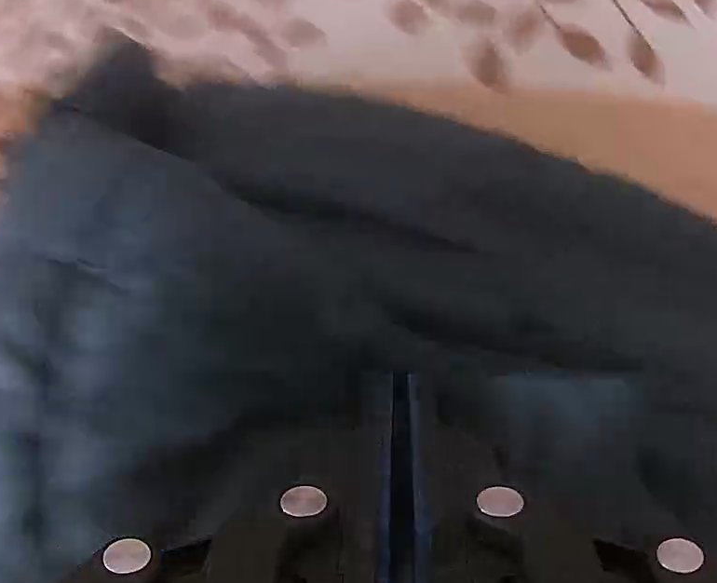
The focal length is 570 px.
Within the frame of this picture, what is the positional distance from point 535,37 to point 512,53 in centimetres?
1.9

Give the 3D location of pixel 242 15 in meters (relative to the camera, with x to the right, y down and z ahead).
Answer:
(-0.081, -0.184, 0.349)

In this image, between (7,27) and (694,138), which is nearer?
(694,138)

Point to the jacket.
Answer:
(311,340)

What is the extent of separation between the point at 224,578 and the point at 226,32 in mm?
355

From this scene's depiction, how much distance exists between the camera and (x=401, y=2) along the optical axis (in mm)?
323

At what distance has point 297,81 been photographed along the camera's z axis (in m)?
0.315

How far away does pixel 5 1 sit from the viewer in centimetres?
46.3

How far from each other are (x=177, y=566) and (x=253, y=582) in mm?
13

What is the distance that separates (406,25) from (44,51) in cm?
30.5

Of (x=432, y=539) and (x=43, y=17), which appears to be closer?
(x=432, y=539)

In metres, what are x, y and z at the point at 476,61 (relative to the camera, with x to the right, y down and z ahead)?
(0.064, -0.126, 0.293)

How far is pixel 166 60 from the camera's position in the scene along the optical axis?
0.347 metres

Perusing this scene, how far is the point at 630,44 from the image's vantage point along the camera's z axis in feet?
0.903

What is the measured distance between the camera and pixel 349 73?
12.14 inches

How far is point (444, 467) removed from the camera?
8.5 cm

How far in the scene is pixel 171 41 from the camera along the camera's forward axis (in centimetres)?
35.4

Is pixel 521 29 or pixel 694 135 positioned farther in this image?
pixel 521 29
